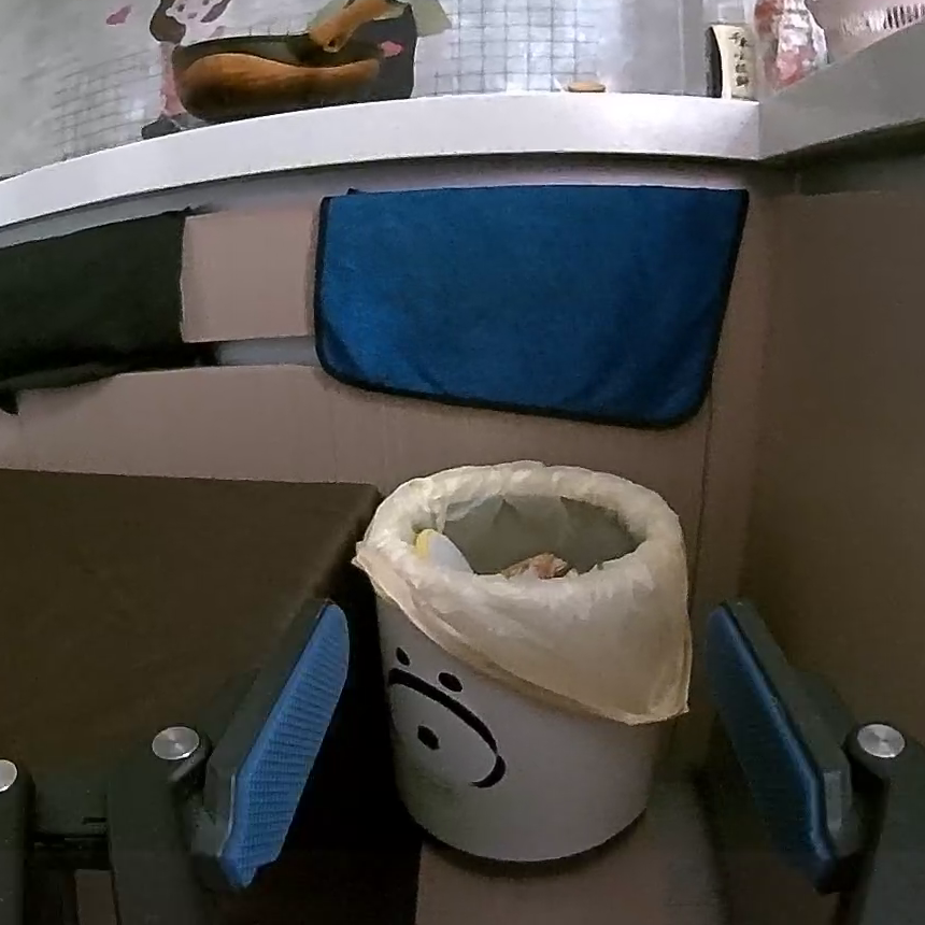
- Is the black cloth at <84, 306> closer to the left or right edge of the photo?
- Left.
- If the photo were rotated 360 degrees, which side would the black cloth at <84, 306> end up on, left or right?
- Left.
